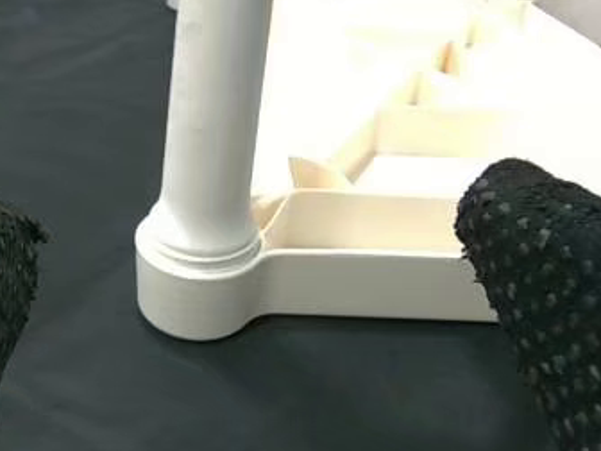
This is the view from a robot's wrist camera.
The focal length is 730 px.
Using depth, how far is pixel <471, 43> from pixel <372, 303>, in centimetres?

Somewhere around 35.3 cm.

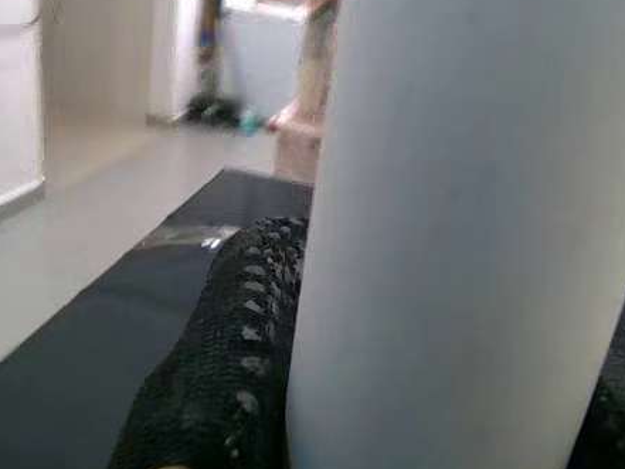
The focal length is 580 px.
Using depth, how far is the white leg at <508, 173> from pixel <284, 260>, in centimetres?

Somewhere around 3.6 cm.

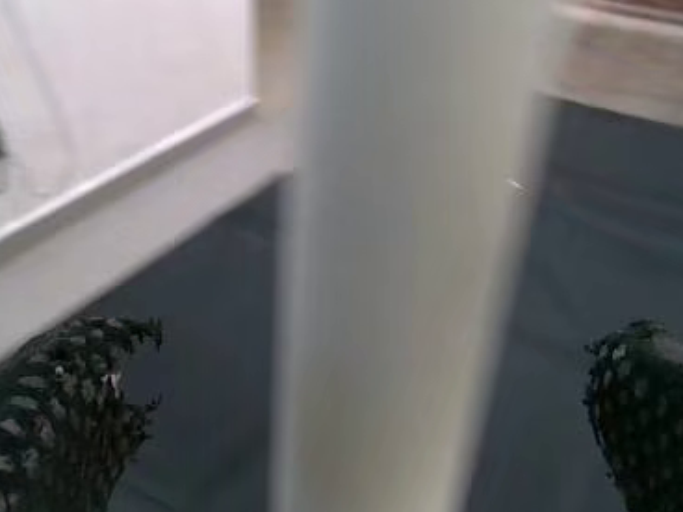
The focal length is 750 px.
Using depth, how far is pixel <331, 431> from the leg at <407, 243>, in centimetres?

Somewhere around 3.9 cm.

